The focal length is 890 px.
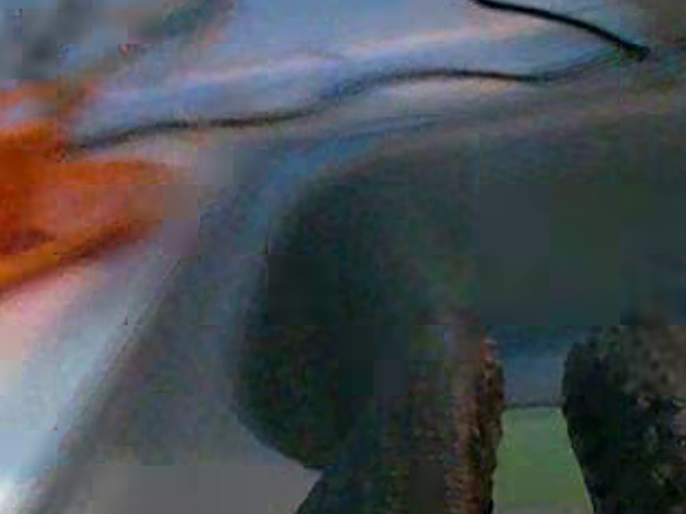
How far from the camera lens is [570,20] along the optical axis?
53.1cm

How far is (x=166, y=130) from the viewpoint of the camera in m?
0.572

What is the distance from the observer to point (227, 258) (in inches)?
14.21

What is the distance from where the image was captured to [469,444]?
7.5cm

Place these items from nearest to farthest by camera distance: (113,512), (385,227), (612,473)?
(612,473) → (113,512) → (385,227)

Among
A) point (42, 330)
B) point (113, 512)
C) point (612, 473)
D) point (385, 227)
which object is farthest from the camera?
point (385, 227)

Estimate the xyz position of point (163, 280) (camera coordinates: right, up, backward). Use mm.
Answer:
(-67, -9, -348)

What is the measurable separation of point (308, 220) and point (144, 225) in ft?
0.245

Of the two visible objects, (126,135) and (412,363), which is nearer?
(412,363)

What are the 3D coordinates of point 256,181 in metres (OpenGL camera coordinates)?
(-0.043, 0.039, -0.461)

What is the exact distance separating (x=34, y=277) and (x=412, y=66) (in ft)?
0.926

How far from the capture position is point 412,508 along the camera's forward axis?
6.7cm

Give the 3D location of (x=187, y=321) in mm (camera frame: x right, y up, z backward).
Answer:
(-50, -22, -302)

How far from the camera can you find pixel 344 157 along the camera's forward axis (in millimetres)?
475

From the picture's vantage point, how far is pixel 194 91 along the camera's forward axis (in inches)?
22.62

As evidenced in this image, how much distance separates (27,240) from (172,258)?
6.6 cm

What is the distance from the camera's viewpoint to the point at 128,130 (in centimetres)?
57.6

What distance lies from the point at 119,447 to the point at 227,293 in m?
0.105

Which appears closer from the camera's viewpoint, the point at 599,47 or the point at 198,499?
the point at 198,499

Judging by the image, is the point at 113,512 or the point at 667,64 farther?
the point at 667,64

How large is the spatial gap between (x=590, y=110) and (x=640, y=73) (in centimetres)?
6.3

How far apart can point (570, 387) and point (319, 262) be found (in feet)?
1.082

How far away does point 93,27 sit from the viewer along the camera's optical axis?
1.824 feet
